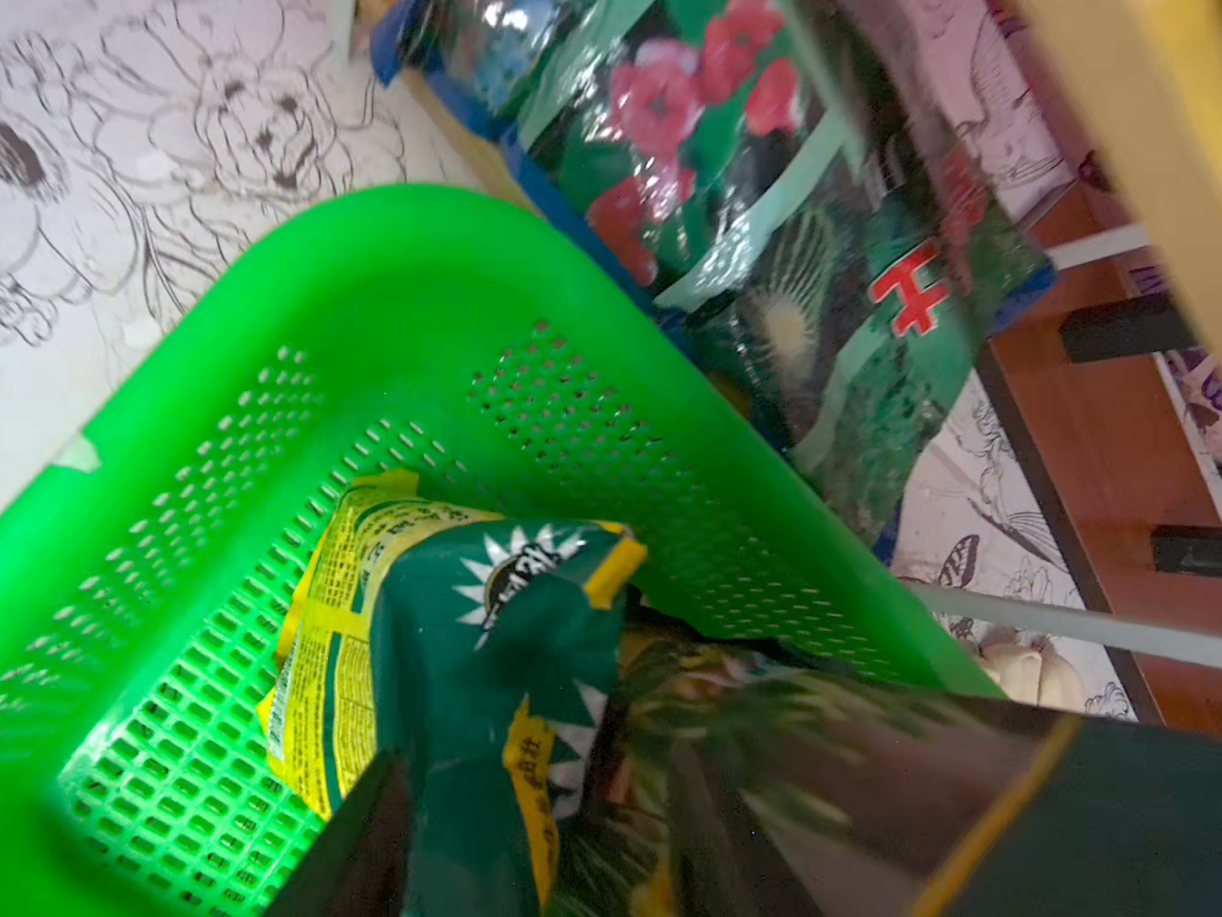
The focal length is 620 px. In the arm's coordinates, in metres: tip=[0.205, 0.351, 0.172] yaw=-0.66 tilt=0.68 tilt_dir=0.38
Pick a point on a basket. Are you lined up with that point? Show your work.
Basket: pixel (19, 814)
Going straight down, the gripper lands at: (475, 705)
Gap right in the image ≈ -0.113 m
Gap up in the image ≈ -0.048 m
Image right, in the arm's axes = (cos(yaw), sin(yaw)) = (cos(-0.66), sin(-0.66)) = (0.790, -0.613)
Image up, in the arm's axes = (-sin(yaw), cos(yaw)) = (0.613, 0.790)
Move = gap right * image right + gap up * image up = -0.113 * (0.790, -0.613) + (-0.048) * (0.613, 0.790) = (-0.119, 0.031) m
Goal = tip + move = (0.205, 0.351) + (-0.119, 0.031) = (0.086, 0.382) m
Distance to move = sqrt((-0.119)^2 + 0.031^2) = 0.123 m
Lined up (within 0.02 m)? 0.123 >= 0.02, so no
